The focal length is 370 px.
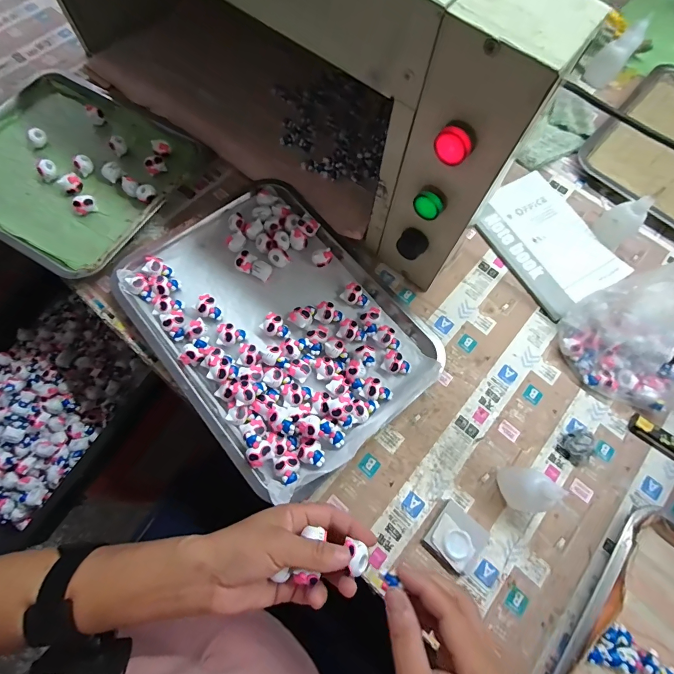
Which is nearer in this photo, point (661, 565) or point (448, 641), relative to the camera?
point (448, 641)

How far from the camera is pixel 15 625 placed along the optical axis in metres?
0.271

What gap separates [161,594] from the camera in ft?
0.902

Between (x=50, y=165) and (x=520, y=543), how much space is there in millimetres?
741

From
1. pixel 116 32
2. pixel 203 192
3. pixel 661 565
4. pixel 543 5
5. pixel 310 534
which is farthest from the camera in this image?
pixel 116 32

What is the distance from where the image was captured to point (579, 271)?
1.595 ft

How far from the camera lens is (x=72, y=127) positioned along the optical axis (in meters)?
0.538

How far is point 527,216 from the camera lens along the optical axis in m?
0.512

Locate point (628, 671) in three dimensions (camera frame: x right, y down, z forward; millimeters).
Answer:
(266, 306, 337)

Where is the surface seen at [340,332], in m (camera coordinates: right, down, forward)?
(0.004, -0.005, 0.428)

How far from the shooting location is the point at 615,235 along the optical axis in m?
0.487

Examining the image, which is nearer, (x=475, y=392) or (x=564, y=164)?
(x=475, y=392)

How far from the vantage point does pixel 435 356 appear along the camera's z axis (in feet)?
1.401

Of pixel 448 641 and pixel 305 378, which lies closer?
pixel 448 641

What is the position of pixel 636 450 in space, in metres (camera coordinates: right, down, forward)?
(0.341, 0.129, 0.420)

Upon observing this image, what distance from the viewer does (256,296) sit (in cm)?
45.0

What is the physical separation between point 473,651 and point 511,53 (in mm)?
374

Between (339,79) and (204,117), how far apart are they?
0.212 metres

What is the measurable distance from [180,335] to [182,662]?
305mm

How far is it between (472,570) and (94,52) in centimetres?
90.7

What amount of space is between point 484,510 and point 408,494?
84 millimetres

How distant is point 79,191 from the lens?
498 mm

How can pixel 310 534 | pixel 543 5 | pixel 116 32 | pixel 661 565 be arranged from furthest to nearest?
1. pixel 116 32
2. pixel 661 565
3. pixel 310 534
4. pixel 543 5
